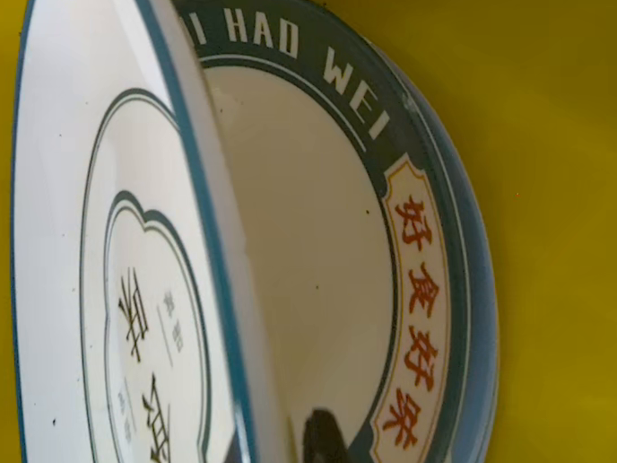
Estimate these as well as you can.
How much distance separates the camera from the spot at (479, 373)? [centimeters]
It's roughly 18.5 centimeters from the lens.
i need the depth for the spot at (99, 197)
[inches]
About 6.5 inches.
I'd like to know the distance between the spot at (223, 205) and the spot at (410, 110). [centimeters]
Somewhere around 11.5 centimeters.
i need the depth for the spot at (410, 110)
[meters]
The depth is 0.180 meters.
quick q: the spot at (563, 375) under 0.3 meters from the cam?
Yes.
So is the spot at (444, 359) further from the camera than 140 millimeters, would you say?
Yes.
